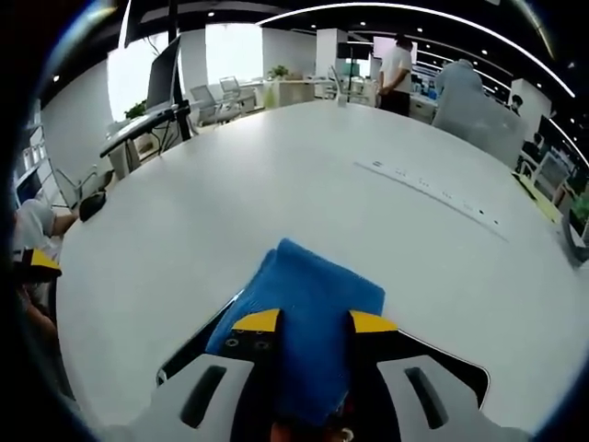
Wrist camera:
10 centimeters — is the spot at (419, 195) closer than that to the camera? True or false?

false

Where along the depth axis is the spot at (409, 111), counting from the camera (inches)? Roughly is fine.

~69 inches

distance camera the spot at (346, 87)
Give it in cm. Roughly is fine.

~293 centimeters

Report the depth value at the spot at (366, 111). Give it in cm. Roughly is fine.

~63 centimeters

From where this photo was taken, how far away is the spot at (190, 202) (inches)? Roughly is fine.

~9 inches

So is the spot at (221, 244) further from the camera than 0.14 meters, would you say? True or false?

true

